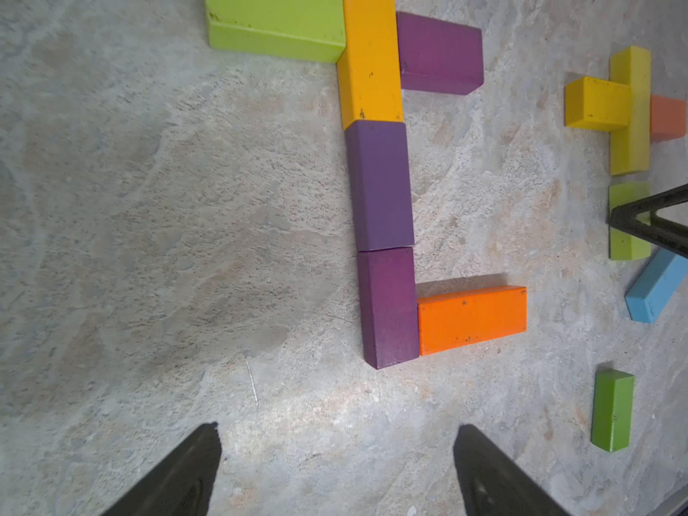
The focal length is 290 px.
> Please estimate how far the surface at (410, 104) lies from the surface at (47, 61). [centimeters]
approximately 15.9 centimeters
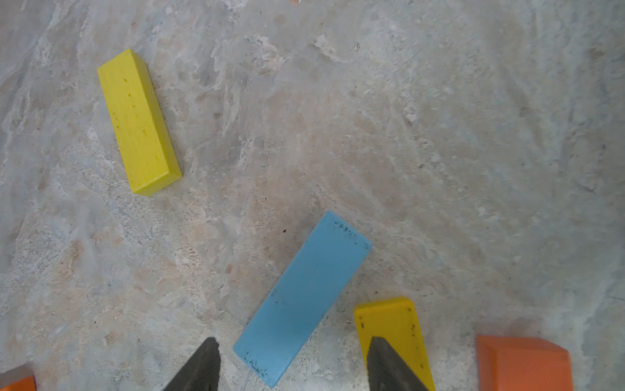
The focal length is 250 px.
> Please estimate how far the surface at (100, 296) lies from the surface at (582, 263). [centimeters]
approximately 27.8 centimeters
